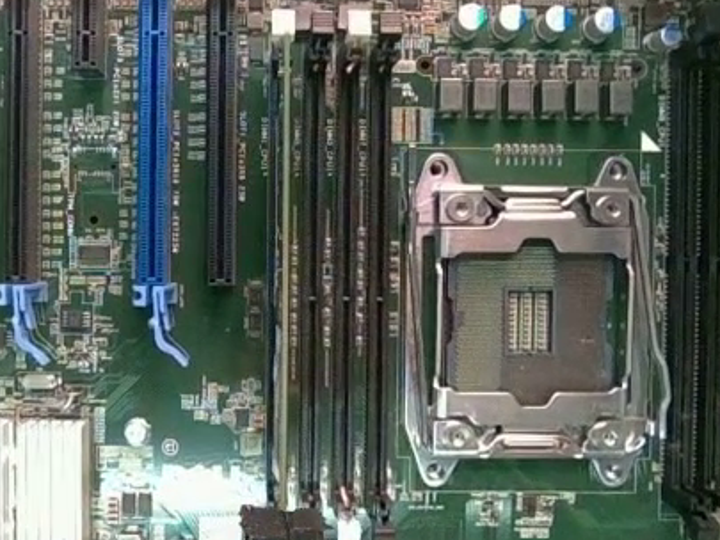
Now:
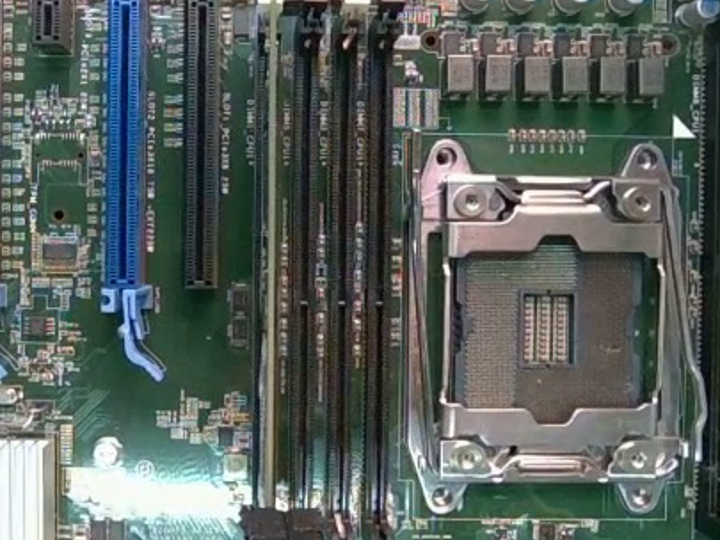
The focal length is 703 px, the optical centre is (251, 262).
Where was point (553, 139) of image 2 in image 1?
[534, 153]
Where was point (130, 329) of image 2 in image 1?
[159, 321]
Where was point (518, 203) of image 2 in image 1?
[502, 209]
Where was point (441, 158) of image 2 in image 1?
[434, 170]
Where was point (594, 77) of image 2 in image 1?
[570, 97]
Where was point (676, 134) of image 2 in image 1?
[644, 148]
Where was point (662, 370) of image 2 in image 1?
[631, 358]
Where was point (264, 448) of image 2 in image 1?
[277, 427]
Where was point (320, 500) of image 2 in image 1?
[327, 474]
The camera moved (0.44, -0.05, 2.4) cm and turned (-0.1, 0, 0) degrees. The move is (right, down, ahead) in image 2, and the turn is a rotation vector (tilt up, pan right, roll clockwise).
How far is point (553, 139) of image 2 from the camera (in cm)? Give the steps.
In image 1: (534, 153)
Lens distortion: small
With the camera's turn undone = (534, 153) rotated by (0.1, 0, 0) degrees = (534, 152)
Shift in x = 534 - 553 = -19 px
Pixels from centre = 534 - 251 = 283 px
Depth = (focal length × move right - pixels from centre × move ahead) / shift = (703 × 0.44 - 283 × 2.4) / (-19) = (309.32 - 679.2) / (-19) = -369.88 / (-19) = 19.5 cm
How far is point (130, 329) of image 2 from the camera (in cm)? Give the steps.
In image 1: (159, 321)
Lens distortion: small
With the camera's turn undone = (159, 321) rotated by (0.1, 0, 0) degrees = (159, 320)
Shift in x = 159 - 130 = 29 px
Pixels from centre = 159 - 251 = -92 px
Depth = (focal length × move right - pixels from centre × move ahead) / shift = (703 × 0.44 - (-92) × 2.4) / 29 = (309.32 - (-220.8)) / 29 = 530.12 / 29 = 18.3 cm
